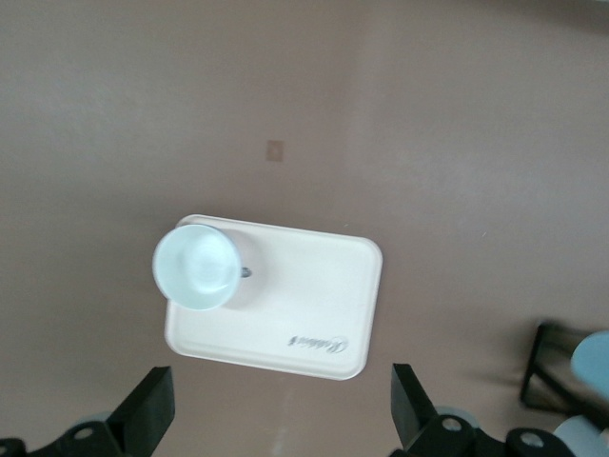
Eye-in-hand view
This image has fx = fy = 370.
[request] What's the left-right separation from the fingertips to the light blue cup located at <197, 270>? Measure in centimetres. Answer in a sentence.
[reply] The off-center distance of the light blue cup located at <197, 270> from the gripper centerline is 15.1 centimetres to the left.
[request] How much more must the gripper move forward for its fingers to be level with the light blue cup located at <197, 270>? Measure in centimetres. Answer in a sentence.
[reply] The fingertips would come level with the light blue cup located at <197, 270> after a forward move of 37.1 centimetres.
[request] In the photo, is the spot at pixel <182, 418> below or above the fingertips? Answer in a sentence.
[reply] In the photo, the spot at pixel <182, 418> is below the fingertips.
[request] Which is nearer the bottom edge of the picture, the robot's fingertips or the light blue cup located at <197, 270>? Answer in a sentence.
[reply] The robot's fingertips are closer to the bottom edge than the light blue cup located at <197, 270>.
